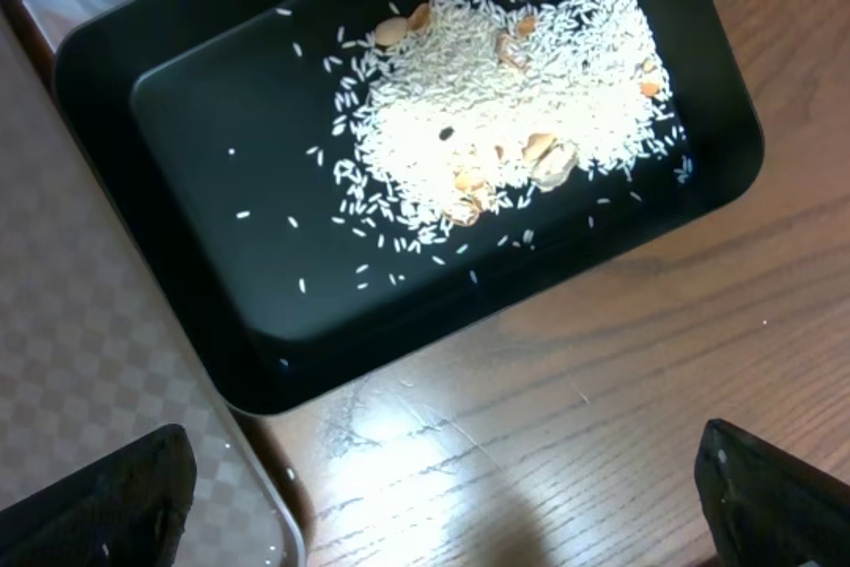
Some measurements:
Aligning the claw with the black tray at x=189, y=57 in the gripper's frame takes 12cm left and 7cm up.
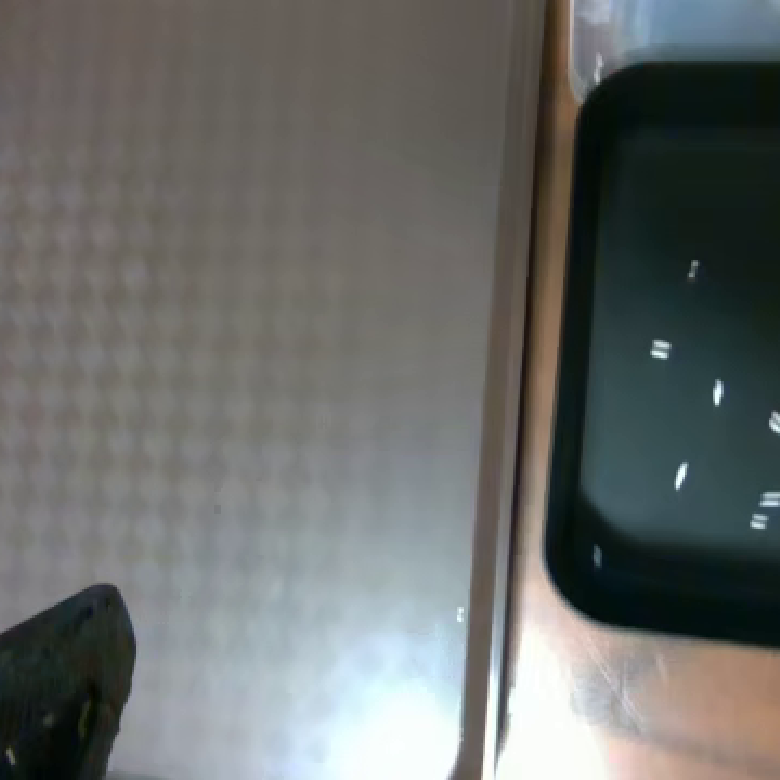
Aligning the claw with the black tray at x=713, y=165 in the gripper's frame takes 9cm right and 4cm up.
